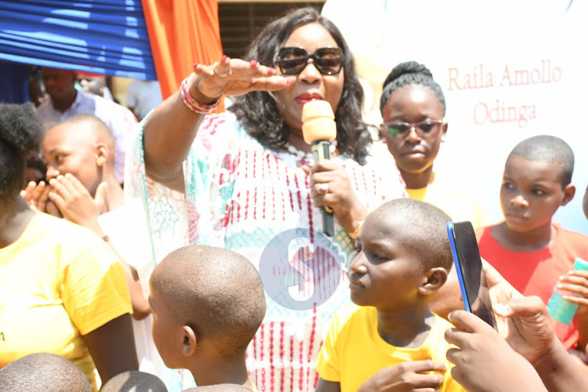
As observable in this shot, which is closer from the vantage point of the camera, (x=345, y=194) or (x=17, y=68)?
(x=345, y=194)

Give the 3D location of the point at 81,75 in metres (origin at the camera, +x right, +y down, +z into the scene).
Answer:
(-2.12, -1.20, 6.94)

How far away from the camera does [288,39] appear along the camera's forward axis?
295 cm

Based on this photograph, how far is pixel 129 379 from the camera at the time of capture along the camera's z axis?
209 centimetres

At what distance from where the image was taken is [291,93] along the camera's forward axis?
113 inches

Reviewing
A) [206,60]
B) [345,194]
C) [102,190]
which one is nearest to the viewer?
[345,194]

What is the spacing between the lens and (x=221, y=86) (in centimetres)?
236

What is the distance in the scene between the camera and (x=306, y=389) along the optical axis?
2.58 m

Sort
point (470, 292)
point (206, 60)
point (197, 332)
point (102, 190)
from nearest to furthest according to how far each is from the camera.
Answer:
point (470, 292) → point (197, 332) → point (102, 190) → point (206, 60)

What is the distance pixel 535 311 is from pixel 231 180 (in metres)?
1.28

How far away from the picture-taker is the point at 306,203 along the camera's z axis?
8.84 ft

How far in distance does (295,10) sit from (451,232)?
1.77 metres

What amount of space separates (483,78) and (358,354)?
93.8 inches

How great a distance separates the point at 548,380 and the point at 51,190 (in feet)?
7.73

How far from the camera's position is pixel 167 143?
249 centimetres

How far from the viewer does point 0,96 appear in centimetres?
454

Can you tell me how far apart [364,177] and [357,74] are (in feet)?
2.05

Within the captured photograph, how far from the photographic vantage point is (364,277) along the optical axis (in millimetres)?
2234

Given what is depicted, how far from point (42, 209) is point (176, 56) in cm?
115

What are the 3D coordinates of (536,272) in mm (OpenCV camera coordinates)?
(1104, 348, 3172)

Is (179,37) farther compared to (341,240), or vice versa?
(179,37)

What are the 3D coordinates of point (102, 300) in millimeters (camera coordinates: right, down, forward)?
(-663, 362, 2412)

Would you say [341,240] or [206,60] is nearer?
[341,240]
